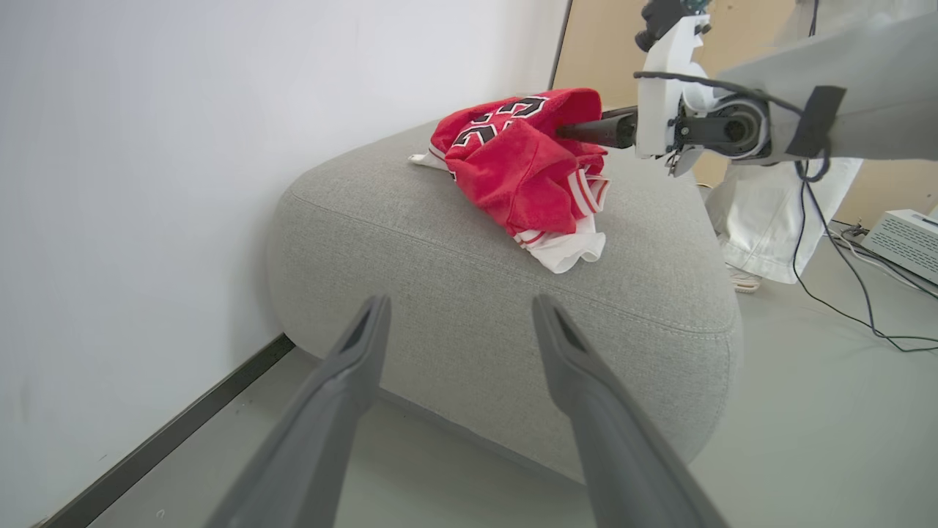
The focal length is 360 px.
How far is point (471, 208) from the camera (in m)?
0.374
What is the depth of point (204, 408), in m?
0.495
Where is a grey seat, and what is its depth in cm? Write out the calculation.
Location: (382, 229)
Endpoints: (281, 200), (739, 364)
Size in pixels = sqrt((739 - 281)^2 + (364 - 200)^2) = 486 px
True size ≈ 50.3 cm
Distance from the camera = focal length * true size / size in pixels = 360 * 50.3 / 486 = 37.3 cm
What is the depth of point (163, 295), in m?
0.395
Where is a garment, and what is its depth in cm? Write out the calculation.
Location: (525, 173)
Endpoints: (494, 220), (595, 92)
Size in pixels = sqrt((595 - 494)^2 + (220 - 92)^2) = 163 px
True size ≈ 14.4 cm
Distance from the camera = focal length * true size / size in pixels = 360 * 14.4 / 163 = 31.8 cm
